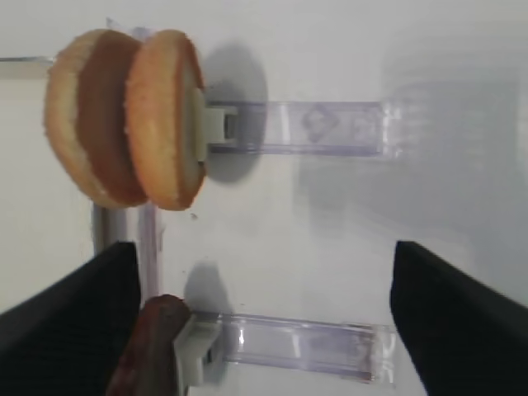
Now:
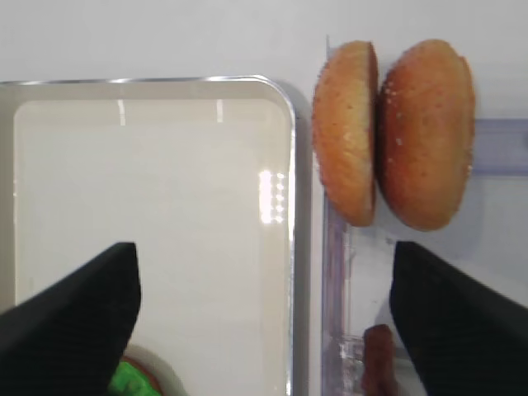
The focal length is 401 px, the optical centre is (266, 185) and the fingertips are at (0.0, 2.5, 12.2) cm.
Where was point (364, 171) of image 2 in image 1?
[79, 159]
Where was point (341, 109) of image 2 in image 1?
[53, 99]
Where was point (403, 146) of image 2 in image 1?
[127, 134]
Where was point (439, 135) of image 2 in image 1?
[145, 126]
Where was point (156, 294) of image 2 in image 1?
out of view
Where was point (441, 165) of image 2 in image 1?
[152, 153]
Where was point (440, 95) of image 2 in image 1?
[144, 88]
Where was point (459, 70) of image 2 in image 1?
[169, 64]
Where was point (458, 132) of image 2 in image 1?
[162, 123]
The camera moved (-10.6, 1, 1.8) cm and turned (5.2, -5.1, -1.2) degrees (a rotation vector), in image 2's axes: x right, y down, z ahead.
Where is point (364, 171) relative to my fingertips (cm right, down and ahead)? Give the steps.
Same point in image 1: (79, 159)
Lens distortion: small
Corrected for the turn = (79, 159) rotated by (-5.2, 5.1, 1.2) degrees = (121, 192)
Parallax in x = 121 - 364 = -243 px
Pixels from centre = 121 - 266 = -145 px
Depth = (focal length * move right - pixels from centre * move ahead) / parallax = (401 * (-10.6) - (-145) * 1.8) / (-243) = (-4250.6 - (-261)) / (-243) = -3989.6 / (-243) = 16.4 cm
Right of the camera = (x - centre x) * depth / focal length = (364 - 266) * 16.4 / 401 = 4.0 cm
Down from the camera = (y - centre y) * depth / focal length = (171 - 185) * 16.4 / 401 = -0.6 cm
Offset = (right, down, depth) - fingertips = (4.0, -0.6, 16.4) - (0.0, 2.5, 12.2) = (4.0, -3.1, 4.2) cm
If I closed now, would that point be between the fingertips? no
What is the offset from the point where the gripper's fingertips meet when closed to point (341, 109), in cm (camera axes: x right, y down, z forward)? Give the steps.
Same point in image 1: (53, 99)
Lens distortion: small
Corrected for the turn = (53, 99) rotated by (-5.2, 5.1, 1.2) degrees = (101, 135)
Parallax in x = 101 - 341 = -240 px
Pixels from centre = 101 - 266 = -165 px
Depth = (focal length * move right - pixels from centre * move ahead) / parallax = (401 * (-10.6) - (-165) * 1.8) / (-240) = (-4250.6 - (-297)) / (-240) = -3953.6 / (-240) = 16.5 cm
Right of the camera = (x - centre x) * depth / focal length = (341 - 266) * 16.5 / 401 = 3.1 cm
Down from the camera = (y - centre y) * depth / focal length = (109 - 185) * 16.5 / 401 = -3.1 cm
Offset = (right, down, depth) - fingertips = (3.1, -3.1, 16.5) - (0.0, 2.5, 12.2) = (3.1, -5.6, 4.3) cm
If I closed now, would that point be between the fingertips? no
